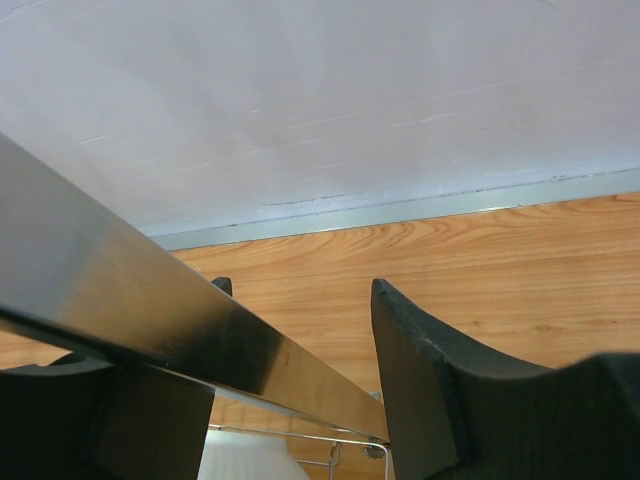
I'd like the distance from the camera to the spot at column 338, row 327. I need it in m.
Around 0.321 m.

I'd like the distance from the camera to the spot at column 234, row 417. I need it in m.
Around 0.314 m.

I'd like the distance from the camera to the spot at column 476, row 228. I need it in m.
Around 0.323 m.

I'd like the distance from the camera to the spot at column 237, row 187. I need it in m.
Around 0.371 m.

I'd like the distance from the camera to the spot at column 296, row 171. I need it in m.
Around 0.345 m.

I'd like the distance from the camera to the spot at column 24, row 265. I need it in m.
Around 0.048 m.

